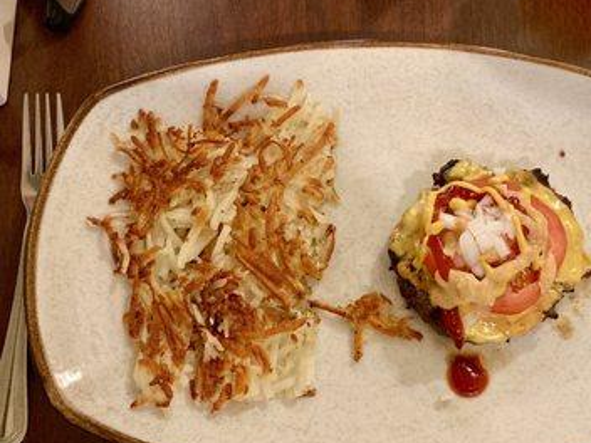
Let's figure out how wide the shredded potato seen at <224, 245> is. Best guess: 14.1 cm.
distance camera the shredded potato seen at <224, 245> I'd estimate 70.6 cm.
